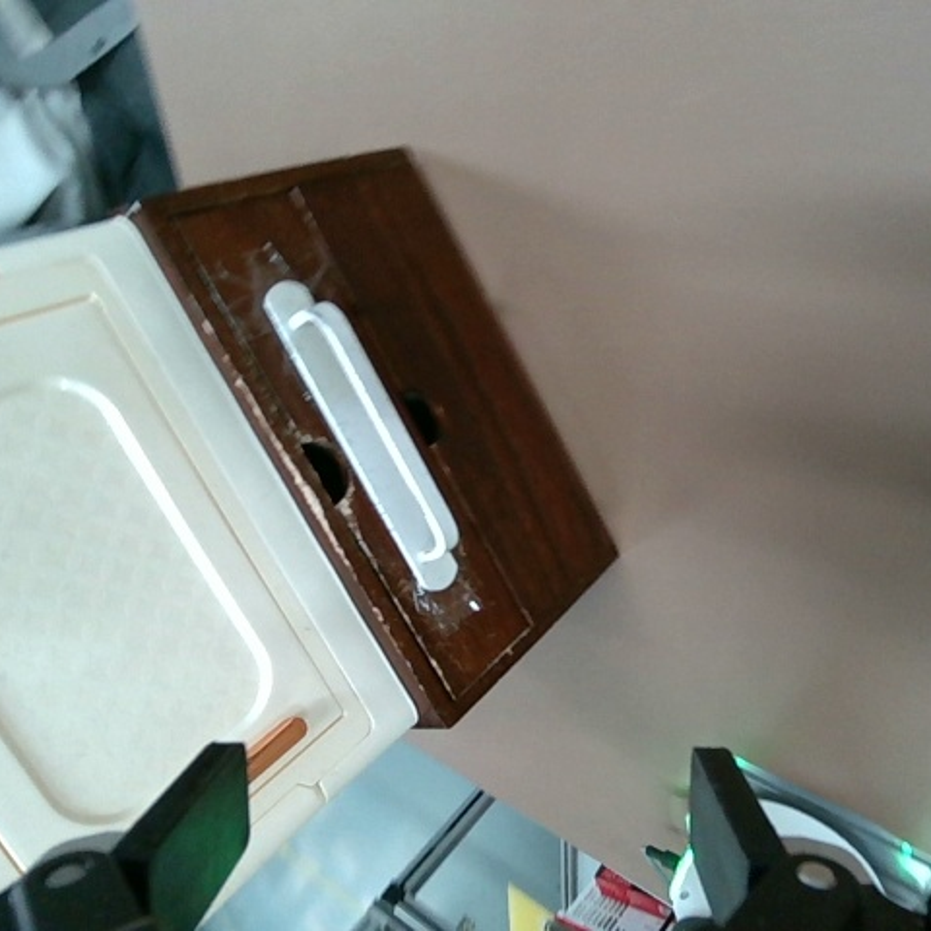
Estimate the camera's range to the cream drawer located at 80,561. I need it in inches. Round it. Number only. 14
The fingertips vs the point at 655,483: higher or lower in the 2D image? lower
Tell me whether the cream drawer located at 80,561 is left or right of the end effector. left
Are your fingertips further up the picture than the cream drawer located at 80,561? no
